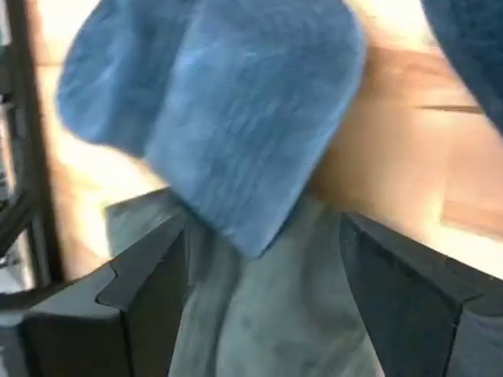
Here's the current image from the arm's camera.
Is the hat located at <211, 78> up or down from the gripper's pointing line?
up
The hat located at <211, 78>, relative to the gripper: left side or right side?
left
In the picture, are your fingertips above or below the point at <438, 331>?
above
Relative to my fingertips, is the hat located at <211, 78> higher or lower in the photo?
higher
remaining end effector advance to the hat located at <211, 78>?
54 millimeters
